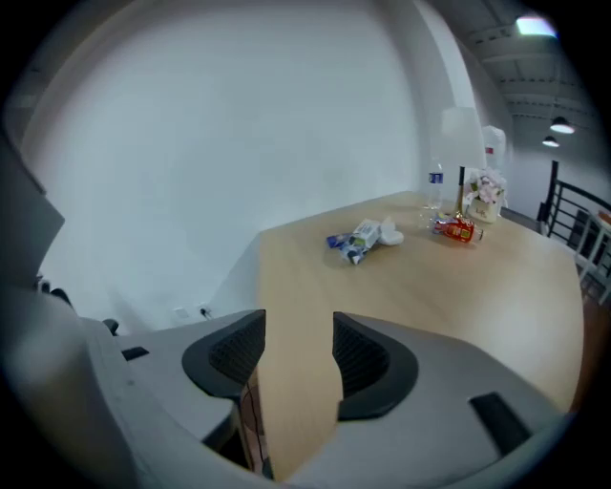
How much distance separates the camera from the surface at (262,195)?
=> Maybe 64.6 centimetres.
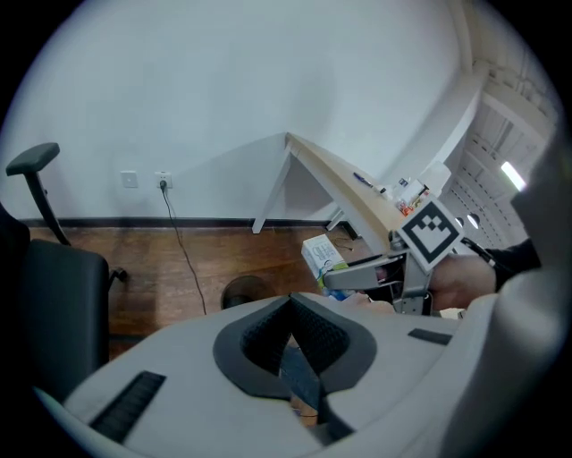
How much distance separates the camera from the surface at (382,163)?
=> Maybe 102.6 centimetres.
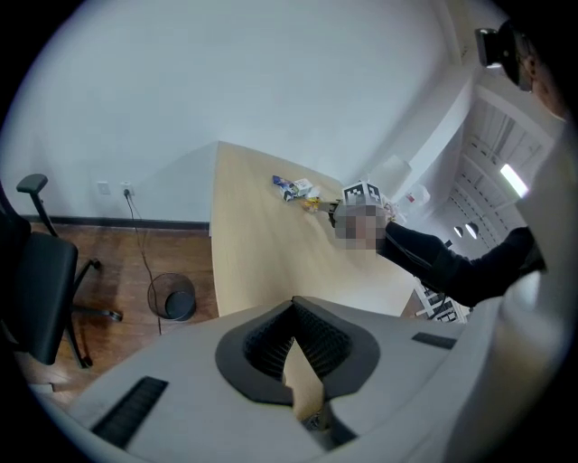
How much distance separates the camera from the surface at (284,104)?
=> Maybe 56.2 centimetres.
